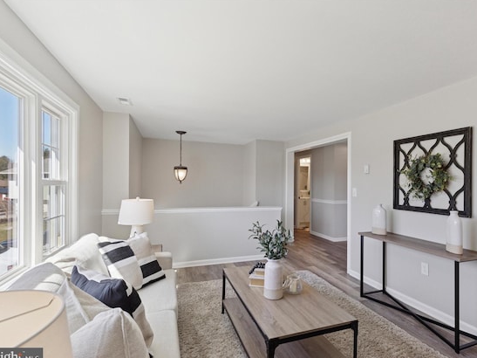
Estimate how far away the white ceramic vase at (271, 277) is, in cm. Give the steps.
Edges: (273, 259), (272, 300)
Physical size ≈ 30.5 cm
Size in pixels = √((273 − 272)² + (300 − 259)²) = 41 px
Focal length ≈ 260 px
Depth = focal length × physical size ÷ size in pixels = 260 × 30.5 ÷ 41 = 193.4 cm
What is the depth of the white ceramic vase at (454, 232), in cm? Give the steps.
Edges: (454, 210), (454, 254)
Physical size ≈ 38.4 cm
Size in pixels = 254 − 210 = 44 px
Depth = focal length × physical size ÷ size in pixels = 260 × 38.4 ÷ 44 = 226.9 cm
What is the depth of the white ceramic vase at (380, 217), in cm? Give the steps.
Edges: (379, 203), (379, 235)
Physical size ≈ 37.4 cm
Size in pixels = 235 − 203 = 32 px
Depth = focal length × physical size ÷ size in pixels = 260 × 37.4 ÷ 32 = 303.9 cm
